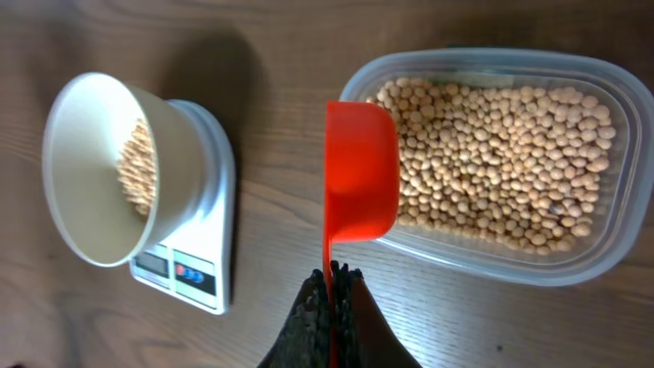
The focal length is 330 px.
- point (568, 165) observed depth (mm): 183
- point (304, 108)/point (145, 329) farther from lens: point (145, 329)
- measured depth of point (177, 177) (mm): 272
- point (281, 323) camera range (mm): 333
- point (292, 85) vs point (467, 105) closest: point (467, 105)
